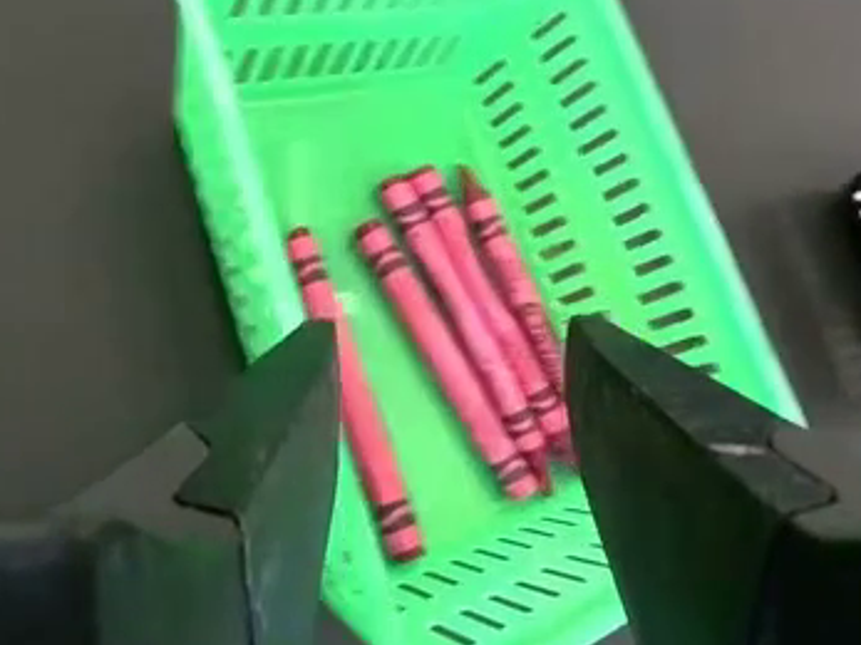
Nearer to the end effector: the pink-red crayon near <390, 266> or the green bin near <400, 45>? The pink-red crayon.
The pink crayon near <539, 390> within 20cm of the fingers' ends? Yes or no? Yes.
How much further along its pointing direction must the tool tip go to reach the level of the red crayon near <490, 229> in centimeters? 11.5cm.
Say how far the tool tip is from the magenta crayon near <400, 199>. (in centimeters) 11.0cm.
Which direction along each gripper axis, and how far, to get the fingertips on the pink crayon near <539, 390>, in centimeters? Right: 3.1cm; down: 5.7cm; forward: 8.8cm.
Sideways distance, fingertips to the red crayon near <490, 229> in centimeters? Right: 1.9cm.
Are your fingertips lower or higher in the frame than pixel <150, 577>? Higher.
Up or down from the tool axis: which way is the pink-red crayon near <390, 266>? Down.
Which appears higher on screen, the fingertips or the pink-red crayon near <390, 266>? The pink-red crayon near <390, 266>.
